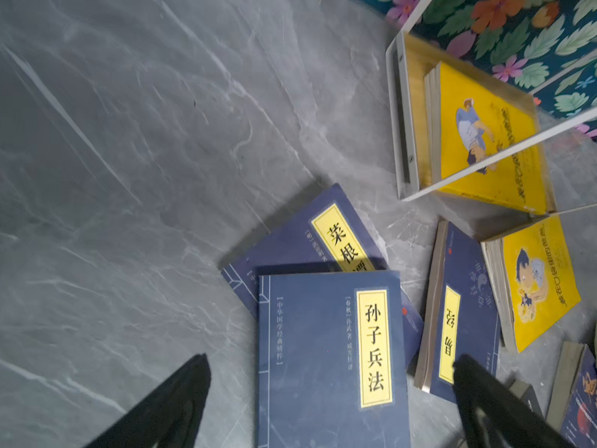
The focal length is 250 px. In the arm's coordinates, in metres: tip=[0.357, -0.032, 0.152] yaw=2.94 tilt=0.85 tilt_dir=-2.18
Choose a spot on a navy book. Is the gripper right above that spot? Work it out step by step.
Navy book: at (331, 353)
Spot straight below the gripper: (267, 339)
Error right in the picture ≈ 0.055 m
Error up in the picture ≈ -0.013 m
Picture right, in the arm's axes = (cos(yaw), sin(yaw)) = (cos(2.94), sin(2.94)) = (-0.980, 0.200)
Picture up, in the arm's axes = (-sin(yaw), cos(yaw)) = (-0.200, -0.980)
Move = error right × picture right + error up × picture up = 0.055 × (-0.980, 0.200) + (-0.013) × (-0.200, -0.980) = (-0.051, 0.024) m
Target = tip + move = (0.357, -0.032) + (-0.051, 0.024) = (0.306, -0.008) m
Distance to move = √((-0.051)² + 0.024²) = 0.056 m
Lined up (within 0.02 m)? 0.056 ≥ 0.02, so no
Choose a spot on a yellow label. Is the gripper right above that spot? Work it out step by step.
Yellow label: at (374, 330)
Spot straight below the gripper: (267, 339)
Error right in the picture ≈ 0.094 m
Error up in the picture ≈ 0.003 m
Picture right, in the arm's axes = (cos(yaw), sin(yaw)) = (cos(2.94), sin(2.94)) = (-0.980, 0.200)
Picture up, in the arm's axes = (-sin(yaw), cos(yaw)) = (-0.200, -0.980)
Move = error right × picture right + error up × picture up = 0.094 × (-0.980, 0.200) + 0.003 × (-0.200, -0.980) = (-0.093, 0.016) m
Target = tip + move = (0.357, -0.032) + (-0.093, 0.016) = (0.264, -0.016) m
Distance to move = √((-0.093)² + 0.016²) = 0.094 m
Lined up (within 0.02 m)? 0.094 ≥ 0.02, so no
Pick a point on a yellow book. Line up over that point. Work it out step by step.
Yellow book: at (528, 258)
Spot straight below the gripper: (267, 339)
Error right in the picture ≈ 0.361 m
Error up in the picture ≈ 0.084 m
Picture right, in the arm's axes = (cos(yaw), sin(yaw)) = (cos(2.94), sin(2.94)) = (-0.980, 0.200)
Picture up, in the arm's axes = (-sin(yaw), cos(yaw)) = (-0.200, -0.980)
Move = error right × picture right + error up × picture up = 0.361 × (-0.980, 0.200) + 0.084 × (-0.200, -0.980) = (-0.371, -0.010) m
Target = tip + move = (0.357, -0.032) + (-0.371, -0.010) = (-0.014, -0.042) m
Distance to move = √((-0.371)² + (-0.010)²) = 0.371 m
Lined up before the move (within 0.02 m)? 0.371 ≥ 0.02, so no
